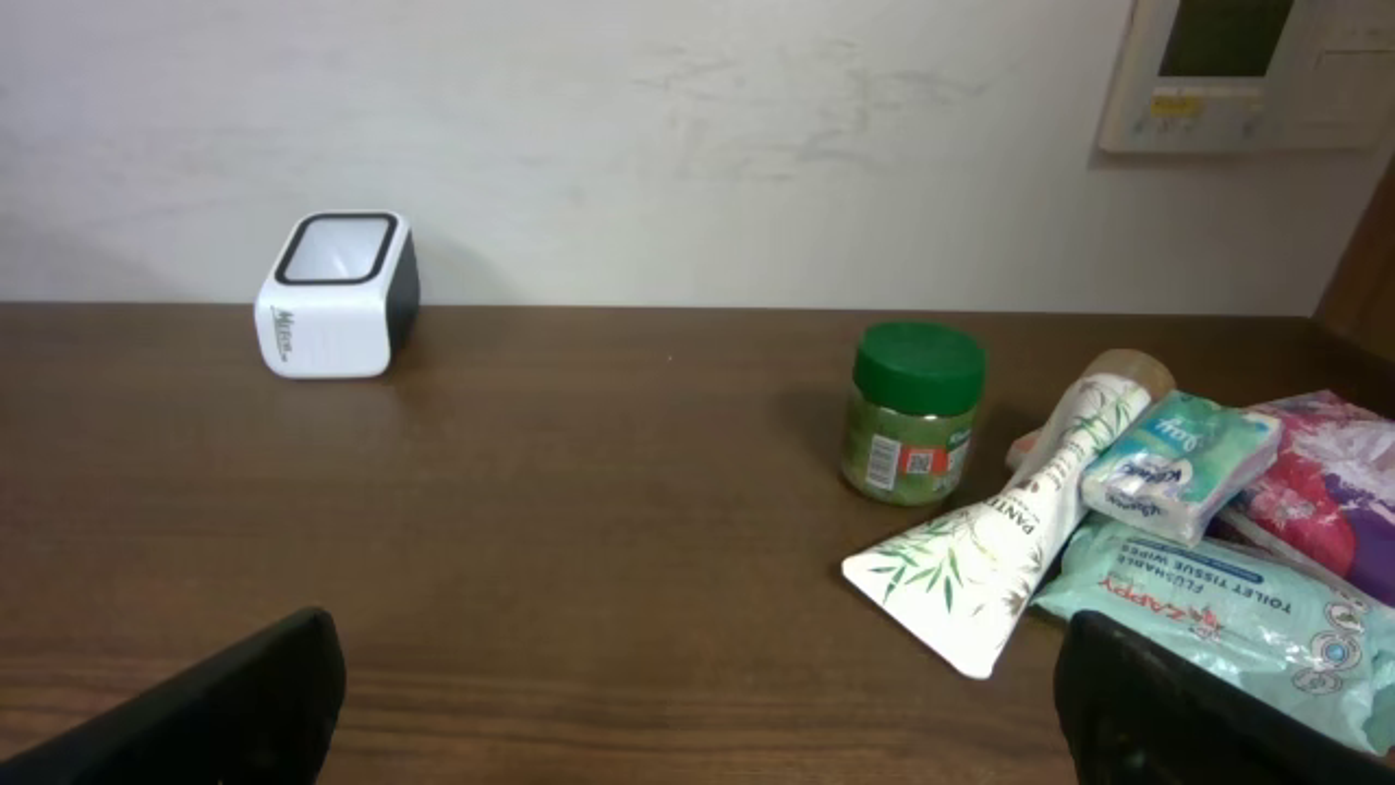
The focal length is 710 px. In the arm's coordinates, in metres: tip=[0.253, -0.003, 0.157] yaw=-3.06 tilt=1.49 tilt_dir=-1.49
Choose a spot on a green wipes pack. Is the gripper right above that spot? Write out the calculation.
Green wipes pack: pixel (1252, 620)
Where the gripper would land: below the image
Error right in the image ≈ 0.225 m
Error up in the image ≈ 0.137 m
Image right, in the arm's axes = (cos(yaw), sin(yaw)) = (cos(-3.06), sin(-3.06)) = (-0.997, -0.082)
Image up, in the arm's axes = (-sin(yaw), cos(yaw)) = (0.082, -0.997)
Move = error right * image right + error up * image up = 0.225 * (-0.997, -0.082) + 0.137 * (0.082, -0.997) = (-0.213, -0.155) m
New position = tip + move = (0.253, -0.003) + (-0.213, -0.155) = (0.040, -0.158) m
Distance to move = sqrt((-0.213)^2 + (-0.155)^2) = 0.263 m
Lined up (within 0.02 m)? 0.263 >= 0.02, so no
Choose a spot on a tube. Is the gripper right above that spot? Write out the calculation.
Tube: pixel (951, 576)
Where the gripper would land: below the image
Error right in the image ≈ 0.114 m
Error up in the image ≈ 0.166 m
Image right, in the arm's axes = (cos(yaw), sin(yaw)) = (cos(-3.06), sin(-3.06)) = (-0.997, -0.082)
Image up, in the arm's axes = (-sin(yaw), cos(yaw)) = (0.082, -0.997)
Move = error right * image right + error up * image up = 0.114 * (-0.997, -0.082) + 0.166 * (0.082, -0.997) = (-0.100, -0.175) m
New position = tip + move = (0.253, -0.003) + (-0.100, -0.175) = (0.153, -0.178) m
Distance to move = sqrt((-0.100)^2 + (-0.175)^2) = 0.202 m
Lined up (within 0.02 m)? 0.202 >= 0.02, so no
